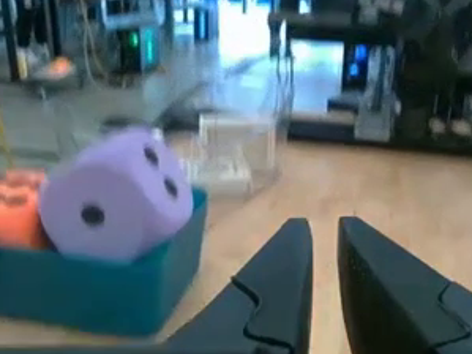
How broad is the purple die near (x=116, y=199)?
10.5cm
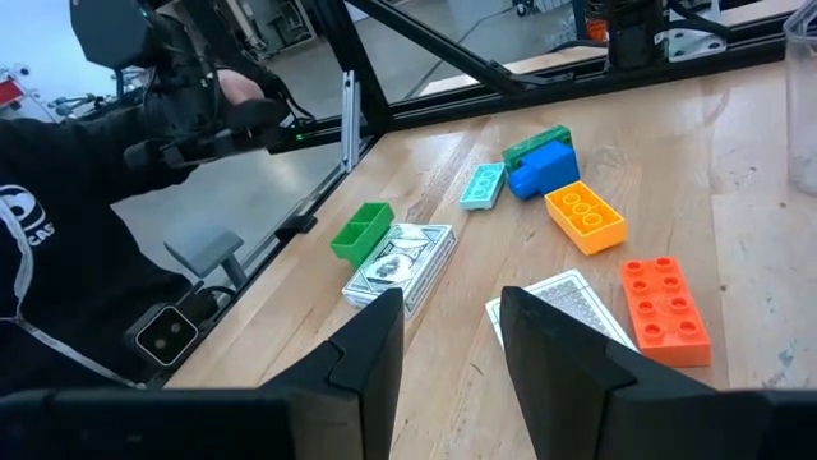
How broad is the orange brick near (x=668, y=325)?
3.3cm
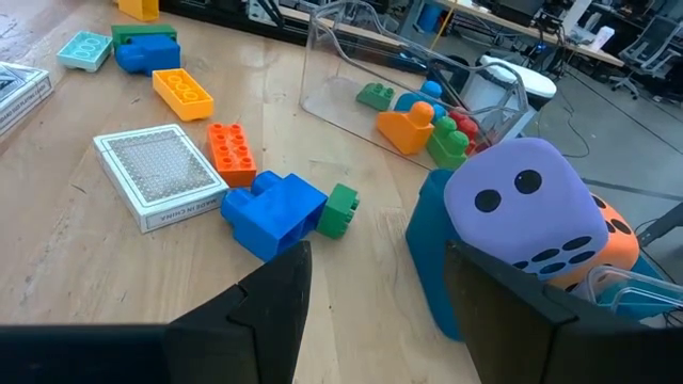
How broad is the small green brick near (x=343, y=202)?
2.3cm
